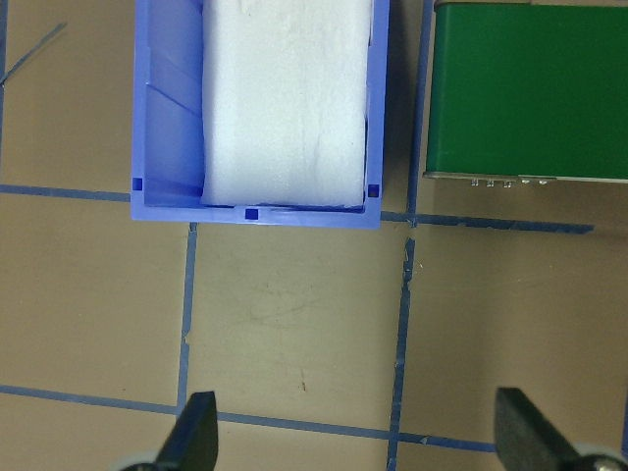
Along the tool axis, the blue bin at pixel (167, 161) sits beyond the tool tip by 26 centimetres.
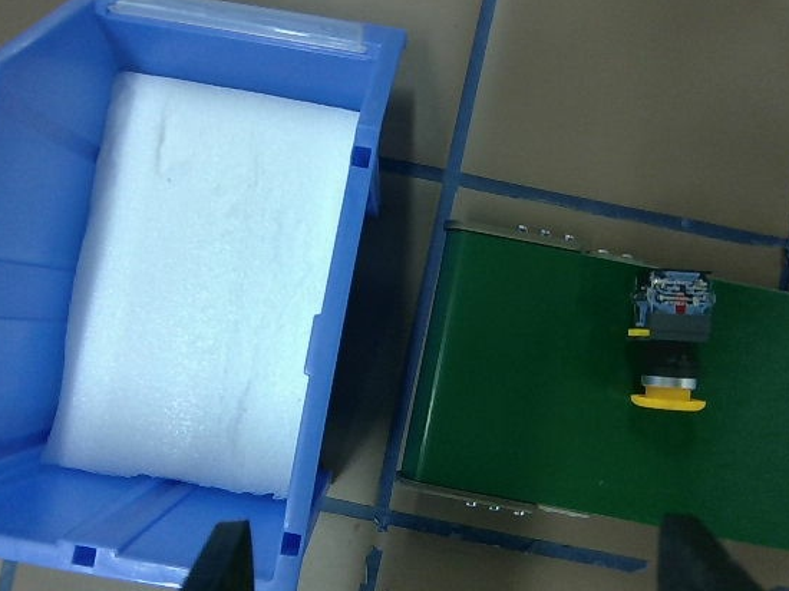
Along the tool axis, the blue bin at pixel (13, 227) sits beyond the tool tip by 21 centimetres.
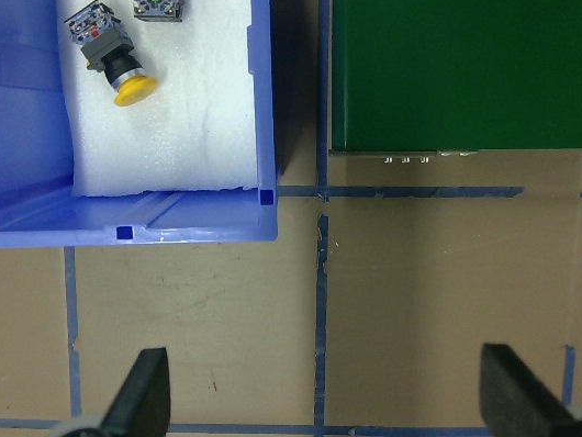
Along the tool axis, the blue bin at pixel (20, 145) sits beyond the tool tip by 22 centimetres.
